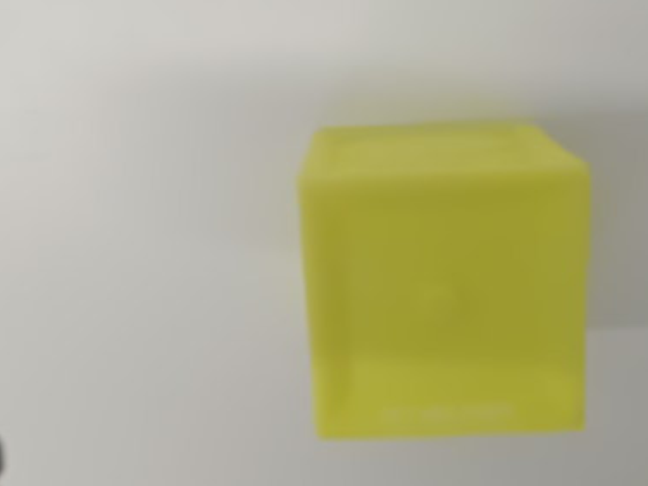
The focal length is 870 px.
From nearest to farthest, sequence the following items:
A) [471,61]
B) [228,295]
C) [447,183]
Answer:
[447,183] < [471,61] < [228,295]

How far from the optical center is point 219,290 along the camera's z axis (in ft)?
0.74

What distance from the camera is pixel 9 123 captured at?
8.54 inches

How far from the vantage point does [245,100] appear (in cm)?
21.2

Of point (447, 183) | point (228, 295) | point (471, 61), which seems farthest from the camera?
point (228, 295)

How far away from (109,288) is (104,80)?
5.3 centimetres

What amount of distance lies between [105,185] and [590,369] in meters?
0.13

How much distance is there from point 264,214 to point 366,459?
2.92 inches

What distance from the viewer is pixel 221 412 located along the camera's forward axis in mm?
237

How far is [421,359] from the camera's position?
6.93 inches

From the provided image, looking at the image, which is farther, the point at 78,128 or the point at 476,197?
the point at 78,128

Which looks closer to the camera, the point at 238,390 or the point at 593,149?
the point at 593,149

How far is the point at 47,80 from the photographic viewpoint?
21.3cm

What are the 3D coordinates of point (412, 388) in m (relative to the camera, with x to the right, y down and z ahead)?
(0.018, 0.030, 0.178)

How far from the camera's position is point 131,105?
0.21m

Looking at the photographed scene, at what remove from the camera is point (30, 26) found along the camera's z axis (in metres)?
0.21

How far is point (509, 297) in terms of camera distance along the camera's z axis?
0.17 m

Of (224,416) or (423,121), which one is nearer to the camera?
(423,121)

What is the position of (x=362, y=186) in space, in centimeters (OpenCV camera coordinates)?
(0.7, -1.1, 16.6)

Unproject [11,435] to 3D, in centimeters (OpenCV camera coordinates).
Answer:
(-8.5, 5.2, 24.2)

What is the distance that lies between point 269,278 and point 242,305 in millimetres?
11

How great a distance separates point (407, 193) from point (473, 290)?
0.02 metres
